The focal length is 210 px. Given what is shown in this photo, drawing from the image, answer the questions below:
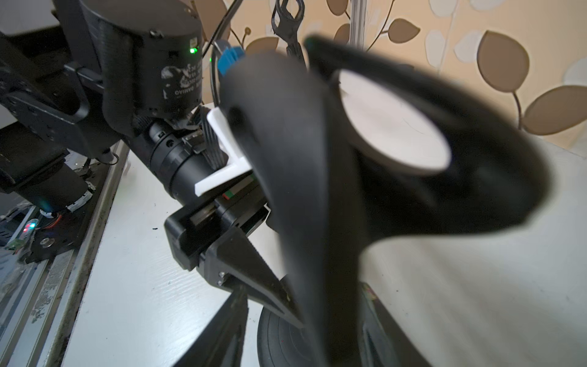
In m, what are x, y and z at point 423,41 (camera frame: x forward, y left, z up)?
(0.498, -0.303, 0.314)

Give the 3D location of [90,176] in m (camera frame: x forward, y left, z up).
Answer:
(0.398, 0.404, 0.006)

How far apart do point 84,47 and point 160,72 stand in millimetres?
41

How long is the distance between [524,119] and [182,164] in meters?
0.550

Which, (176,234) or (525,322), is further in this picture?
(525,322)

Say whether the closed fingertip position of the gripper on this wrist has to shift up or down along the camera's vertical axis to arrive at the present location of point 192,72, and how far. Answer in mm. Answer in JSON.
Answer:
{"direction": "up", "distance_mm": 118}

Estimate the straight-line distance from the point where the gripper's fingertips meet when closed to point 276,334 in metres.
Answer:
0.127

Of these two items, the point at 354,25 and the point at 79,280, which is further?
the point at 354,25

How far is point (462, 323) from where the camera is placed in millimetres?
190

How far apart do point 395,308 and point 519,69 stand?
0.444m

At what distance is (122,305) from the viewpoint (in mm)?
237

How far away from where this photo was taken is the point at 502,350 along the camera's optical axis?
17.4 cm

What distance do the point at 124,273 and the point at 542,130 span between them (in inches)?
26.78

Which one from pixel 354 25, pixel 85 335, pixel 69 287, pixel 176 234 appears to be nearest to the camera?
pixel 176 234

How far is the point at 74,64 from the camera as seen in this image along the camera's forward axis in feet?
0.416

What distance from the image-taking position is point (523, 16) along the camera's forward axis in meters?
0.333

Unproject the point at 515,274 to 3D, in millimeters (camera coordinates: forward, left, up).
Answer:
(212, -224, -92)

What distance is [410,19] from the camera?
51.4 centimetres

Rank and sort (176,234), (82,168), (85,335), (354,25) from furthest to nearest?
(354,25)
(82,168)
(85,335)
(176,234)

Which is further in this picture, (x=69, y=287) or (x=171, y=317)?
(x=69, y=287)

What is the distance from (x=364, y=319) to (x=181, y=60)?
162 millimetres

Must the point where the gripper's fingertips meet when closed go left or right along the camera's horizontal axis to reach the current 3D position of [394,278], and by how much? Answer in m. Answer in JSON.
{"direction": "right", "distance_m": 0.103}

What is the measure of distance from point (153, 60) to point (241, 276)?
127 millimetres

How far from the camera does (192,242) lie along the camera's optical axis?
126 mm

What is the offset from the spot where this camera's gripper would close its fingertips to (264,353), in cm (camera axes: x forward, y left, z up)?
(8.9, 3.1, -9.5)

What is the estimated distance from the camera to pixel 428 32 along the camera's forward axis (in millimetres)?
480

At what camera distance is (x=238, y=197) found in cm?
14.1
